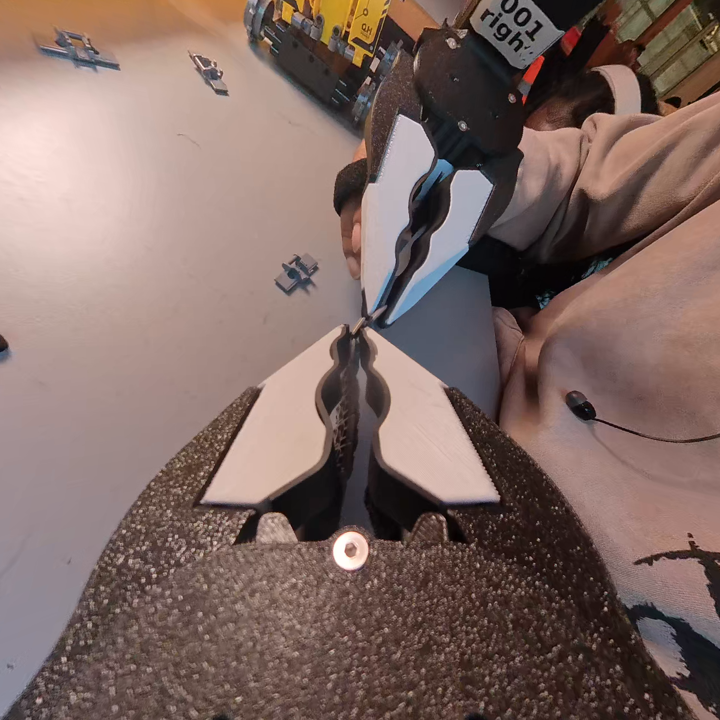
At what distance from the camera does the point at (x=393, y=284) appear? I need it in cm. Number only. 15.3
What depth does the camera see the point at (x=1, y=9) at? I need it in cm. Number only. 17.1
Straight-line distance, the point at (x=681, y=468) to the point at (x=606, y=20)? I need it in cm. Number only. 623.1
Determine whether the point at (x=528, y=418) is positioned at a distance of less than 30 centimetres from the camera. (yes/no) yes
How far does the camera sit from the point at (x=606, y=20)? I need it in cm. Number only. 372.5
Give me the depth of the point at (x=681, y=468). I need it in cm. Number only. 17.0
